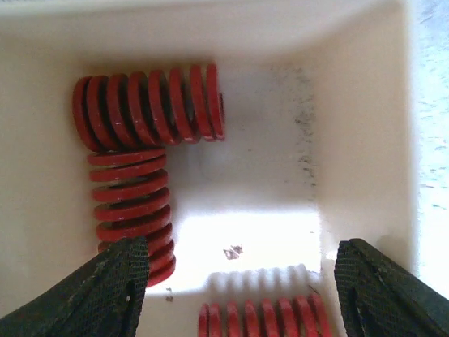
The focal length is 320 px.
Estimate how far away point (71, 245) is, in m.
0.11
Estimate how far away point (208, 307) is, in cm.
14.8
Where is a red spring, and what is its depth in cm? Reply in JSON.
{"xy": [288, 318], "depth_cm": 13.5}
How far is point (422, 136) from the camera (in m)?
0.14
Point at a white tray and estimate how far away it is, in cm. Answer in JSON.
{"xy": [313, 170], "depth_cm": 14.2}
